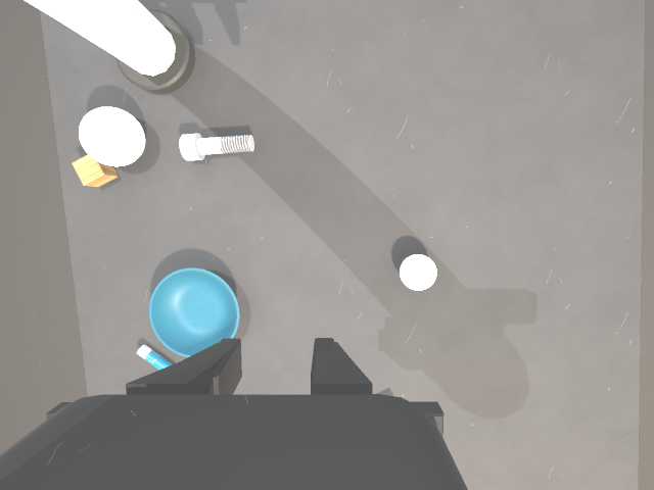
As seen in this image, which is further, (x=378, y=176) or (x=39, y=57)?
(x=39, y=57)

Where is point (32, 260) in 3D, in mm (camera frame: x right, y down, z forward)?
(-1161, 62, 1442)

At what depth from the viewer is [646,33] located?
124.5 centimetres

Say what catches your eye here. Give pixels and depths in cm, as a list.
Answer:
- bolt [213,146]: 42.6 cm
- battery [152,357]: 46.7 cm
- block [93,172]: 43.2 cm
- bowl [193,310]: 46.8 cm
- ball [418,272]: 40.9 cm

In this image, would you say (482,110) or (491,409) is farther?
(491,409)

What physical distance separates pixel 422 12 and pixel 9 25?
1688mm

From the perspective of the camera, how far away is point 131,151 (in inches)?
16.30

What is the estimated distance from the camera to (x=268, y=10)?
433mm

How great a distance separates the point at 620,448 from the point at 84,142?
0.73 meters

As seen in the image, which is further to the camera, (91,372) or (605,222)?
(91,372)

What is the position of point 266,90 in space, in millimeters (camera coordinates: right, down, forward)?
(-73, -187, 442)

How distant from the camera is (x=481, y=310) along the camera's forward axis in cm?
45.1

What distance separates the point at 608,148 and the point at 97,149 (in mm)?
577

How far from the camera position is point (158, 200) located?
461 mm

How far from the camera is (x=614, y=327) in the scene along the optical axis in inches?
17.49

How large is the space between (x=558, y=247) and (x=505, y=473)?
29.5 centimetres

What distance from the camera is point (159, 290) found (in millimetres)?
446

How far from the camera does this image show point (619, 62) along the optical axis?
1.368 ft
